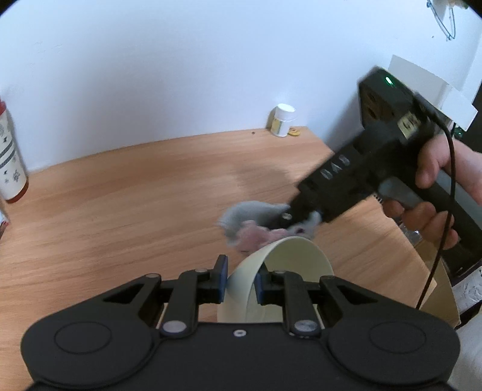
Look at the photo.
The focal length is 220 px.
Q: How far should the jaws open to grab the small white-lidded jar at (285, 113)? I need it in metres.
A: It's about 0.042 metres across.
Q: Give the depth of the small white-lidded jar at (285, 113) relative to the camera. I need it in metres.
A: About 0.438 metres from the camera.
